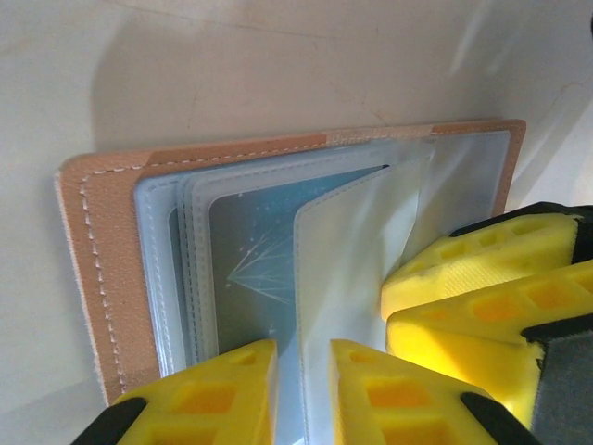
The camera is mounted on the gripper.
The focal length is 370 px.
Prompt: Which one is deeper in the image, the surface at 317,229 or the surface at 312,387?
Response: The surface at 312,387

Prompt: depth of the surface at 178,248
Give it in centimetres. Roughly is fine. Don't use digits.
Response: Seven centimetres

Prompt: distance from camera to the blue-grey credit card @ 251,251, in centimetres? Roughly is fine. Don't use digits.
Response: Eight centimetres

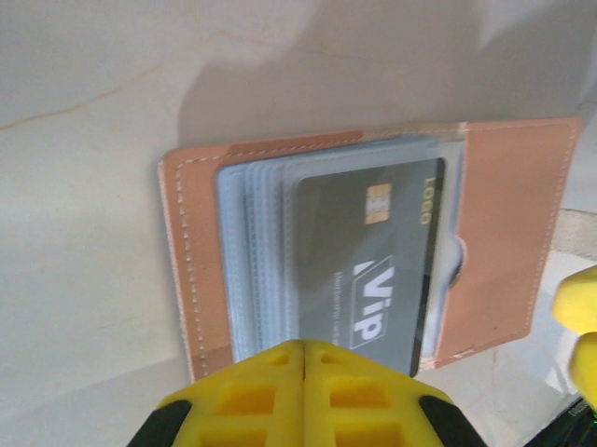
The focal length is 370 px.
Prompt: Which one is deeper in the image, the card holder @ 504,242 or the counter @ 85,234?
Response: The card holder

Prompt: depth of the dark VIP card @ 373,270
Give it in centimetres. Roughly is fine. Don't use digits.
Response: Eleven centimetres

Prompt: distance from camera to the surface at 171,38, in centimetres? Roughly is fine. Don't use digits.
Response: Eight centimetres

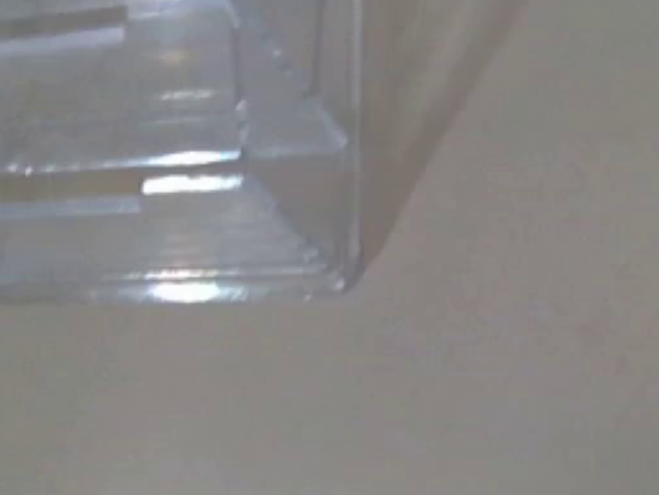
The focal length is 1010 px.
Prompt: Which one is deeper in the image, the surface at 14,78 or the surface at 434,157?
Response: The surface at 14,78

Prompt: depth of the surface at 39,175
Give it in centimetres. Roughly is fine. Don't use digits.
Response: Twenty-seven centimetres

Prompt: distance from camera to the surface at 239,70, in centimetres? Roughly is fine. Don't use digits.
Response: Twenty-five centimetres

